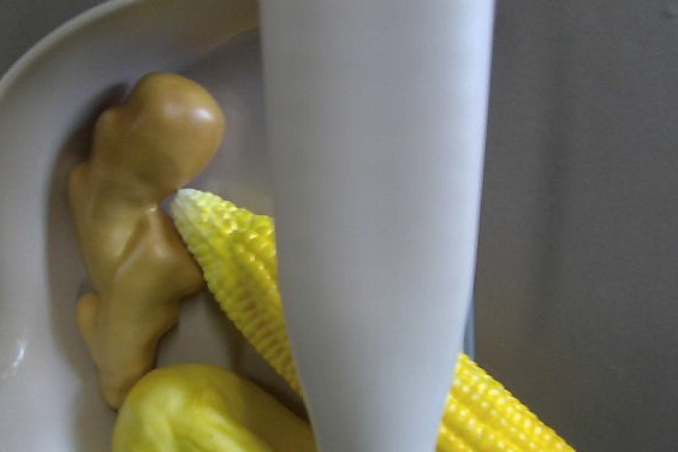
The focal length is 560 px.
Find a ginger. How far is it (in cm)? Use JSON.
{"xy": [154, 141], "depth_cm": 19.4}
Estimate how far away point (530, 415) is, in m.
0.166
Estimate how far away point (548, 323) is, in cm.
22.0
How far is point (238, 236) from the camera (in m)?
0.192
